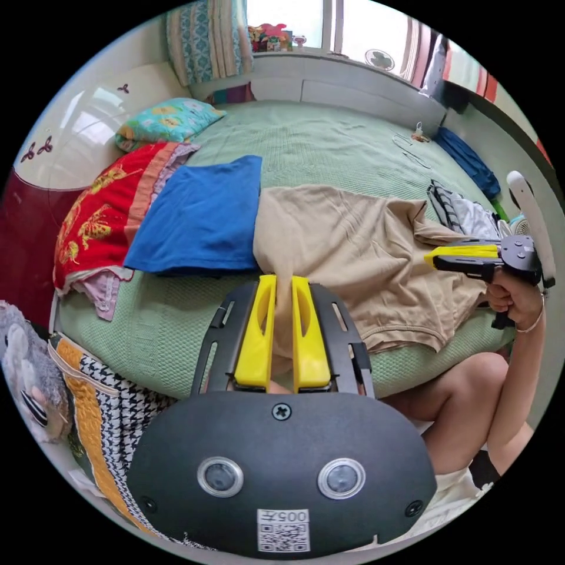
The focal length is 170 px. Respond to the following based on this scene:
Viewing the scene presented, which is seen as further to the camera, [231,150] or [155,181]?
[231,150]

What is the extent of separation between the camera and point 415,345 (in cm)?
26.2

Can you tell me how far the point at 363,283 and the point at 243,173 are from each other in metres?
0.381

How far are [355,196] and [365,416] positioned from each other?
0.445m

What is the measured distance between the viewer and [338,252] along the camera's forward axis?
1.008ft

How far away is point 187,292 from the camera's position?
11.75 inches

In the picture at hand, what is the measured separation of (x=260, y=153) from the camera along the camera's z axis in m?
0.460

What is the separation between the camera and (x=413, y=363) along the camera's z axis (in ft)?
0.839

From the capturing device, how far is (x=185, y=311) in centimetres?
28.6

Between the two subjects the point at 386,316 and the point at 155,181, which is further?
the point at 155,181

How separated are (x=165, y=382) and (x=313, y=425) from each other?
35.1 centimetres

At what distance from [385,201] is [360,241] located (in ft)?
0.558

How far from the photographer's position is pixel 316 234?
0.311 meters

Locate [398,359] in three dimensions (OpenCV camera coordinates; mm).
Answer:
(224, 144, 261)

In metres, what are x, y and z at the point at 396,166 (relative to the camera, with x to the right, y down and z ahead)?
(0.436, -0.466, 0.453)

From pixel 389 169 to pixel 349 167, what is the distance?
0.180 metres

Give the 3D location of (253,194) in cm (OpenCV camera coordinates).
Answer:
(-6.6, -19.4, 31.5)

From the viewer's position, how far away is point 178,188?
318 millimetres

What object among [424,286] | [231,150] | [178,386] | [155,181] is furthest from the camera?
[231,150]

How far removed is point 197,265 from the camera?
24.9 cm

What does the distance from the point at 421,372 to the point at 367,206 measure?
1.325 ft

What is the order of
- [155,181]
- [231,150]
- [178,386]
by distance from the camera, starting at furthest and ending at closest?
1. [231,150]
2. [155,181]
3. [178,386]

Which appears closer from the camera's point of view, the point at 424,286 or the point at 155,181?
the point at 424,286
